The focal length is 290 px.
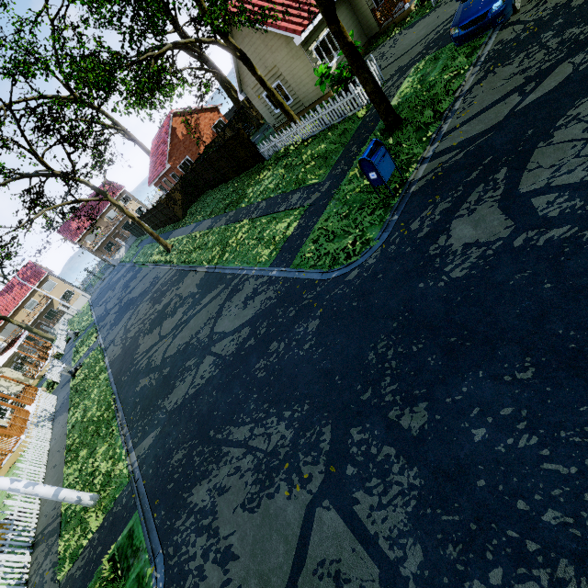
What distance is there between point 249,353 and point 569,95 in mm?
8696

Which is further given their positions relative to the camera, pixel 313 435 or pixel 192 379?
pixel 192 379

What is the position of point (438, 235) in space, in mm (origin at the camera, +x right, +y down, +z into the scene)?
(2847, -1148, 5785)

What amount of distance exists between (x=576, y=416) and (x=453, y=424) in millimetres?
1207

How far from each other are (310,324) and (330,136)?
9808 mm

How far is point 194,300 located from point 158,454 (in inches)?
259

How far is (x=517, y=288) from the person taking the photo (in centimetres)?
421

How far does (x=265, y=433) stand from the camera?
5777mm

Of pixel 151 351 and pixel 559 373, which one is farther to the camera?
pixel 151 351

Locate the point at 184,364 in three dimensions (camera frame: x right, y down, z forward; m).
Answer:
(-3.72, 2.38, 9.97)

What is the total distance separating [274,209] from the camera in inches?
500

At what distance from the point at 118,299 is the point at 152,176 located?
21039 mm

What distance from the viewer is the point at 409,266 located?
229 inches

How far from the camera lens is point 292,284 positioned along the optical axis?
27.4 feet

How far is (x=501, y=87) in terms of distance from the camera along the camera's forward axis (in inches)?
286

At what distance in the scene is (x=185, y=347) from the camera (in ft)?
35.1

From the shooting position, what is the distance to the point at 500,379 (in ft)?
12.2

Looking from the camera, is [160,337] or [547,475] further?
[160,337]

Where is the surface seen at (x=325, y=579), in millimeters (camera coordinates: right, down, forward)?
(399, 3591, 3701)

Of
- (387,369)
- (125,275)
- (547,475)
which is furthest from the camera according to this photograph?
(125,275)

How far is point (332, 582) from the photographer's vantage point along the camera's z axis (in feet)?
11.9

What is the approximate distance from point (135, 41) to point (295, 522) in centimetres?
2026

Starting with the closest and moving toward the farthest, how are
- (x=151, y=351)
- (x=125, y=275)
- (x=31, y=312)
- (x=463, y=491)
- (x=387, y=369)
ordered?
1. (x=463, y=491)
2. (x=387, y=369)
3. (x=151, y=351)
4. (x=125, y=275)
5. (x=31, y=312)
